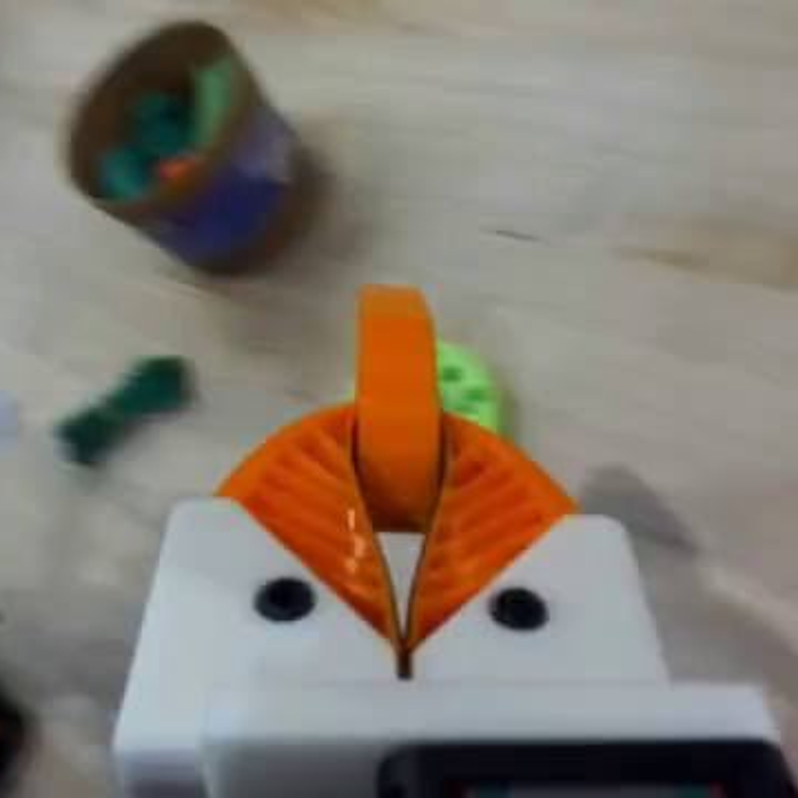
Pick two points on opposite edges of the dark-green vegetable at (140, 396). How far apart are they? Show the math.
Physical size ~ 9.8 cm
Edge pixels: (64, 448), (187, 365)
Size in the image = sqrt((187 - 64)**2 + (448 - 365)**2) = 148 px
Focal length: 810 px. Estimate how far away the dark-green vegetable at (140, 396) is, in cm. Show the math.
Distance from the camera = focal length * physical size / size in the image = 810 * 9.8 / 148 = 53.6 cm
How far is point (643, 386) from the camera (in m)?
0.40
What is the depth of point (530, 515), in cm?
16.3
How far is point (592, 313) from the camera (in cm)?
42.5
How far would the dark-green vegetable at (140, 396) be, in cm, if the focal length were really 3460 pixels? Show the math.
Distance from the camera = focal length * physical size / size in the image = 3460 * 9.8 / 148 = 229.1 cm
